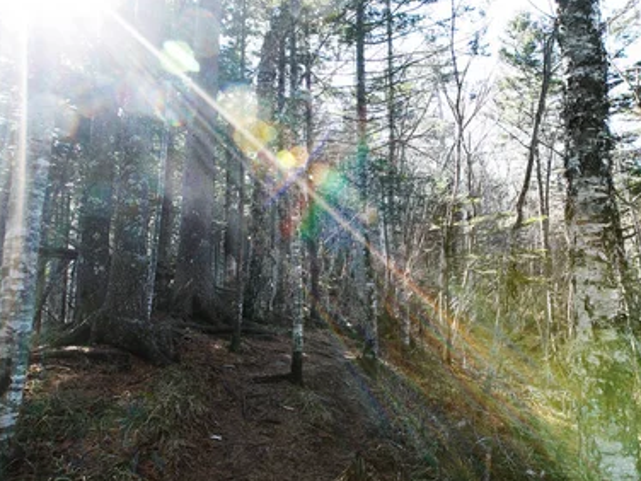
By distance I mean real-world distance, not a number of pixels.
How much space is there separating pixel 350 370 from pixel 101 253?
4417mm

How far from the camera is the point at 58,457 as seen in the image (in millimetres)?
4220

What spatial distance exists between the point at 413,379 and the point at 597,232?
5.86 metres

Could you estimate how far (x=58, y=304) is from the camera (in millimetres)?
21983

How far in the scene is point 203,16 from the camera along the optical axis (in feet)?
31.1

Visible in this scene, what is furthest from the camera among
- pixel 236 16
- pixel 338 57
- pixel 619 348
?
pixel 236 16

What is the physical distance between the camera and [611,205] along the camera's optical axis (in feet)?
12.3

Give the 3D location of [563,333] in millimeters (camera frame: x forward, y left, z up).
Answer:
(4623, -2675, -1025)

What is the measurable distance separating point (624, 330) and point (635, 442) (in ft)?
3.24

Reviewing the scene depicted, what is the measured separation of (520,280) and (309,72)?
4.57 m

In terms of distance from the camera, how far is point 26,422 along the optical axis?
461cm

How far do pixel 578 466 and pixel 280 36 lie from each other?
8424mm

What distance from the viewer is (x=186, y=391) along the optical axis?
5.61 meters

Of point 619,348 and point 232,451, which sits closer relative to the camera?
point 619,348

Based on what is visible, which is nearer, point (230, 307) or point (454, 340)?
point (230, 307)

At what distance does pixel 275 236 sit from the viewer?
1577 centimetres

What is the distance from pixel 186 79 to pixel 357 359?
639 centimetres

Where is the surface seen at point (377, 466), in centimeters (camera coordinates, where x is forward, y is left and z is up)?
(467, -61, -232)

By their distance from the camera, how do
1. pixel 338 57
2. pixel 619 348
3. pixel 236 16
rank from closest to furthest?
pixel 619 348 < pixel 338 57 < pixel 236 16

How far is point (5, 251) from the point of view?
13.8 ft

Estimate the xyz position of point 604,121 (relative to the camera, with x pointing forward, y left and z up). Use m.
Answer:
(3.87, -2.68, 1.12)

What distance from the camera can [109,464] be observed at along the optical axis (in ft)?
13.6

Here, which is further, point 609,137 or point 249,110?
point 249,110
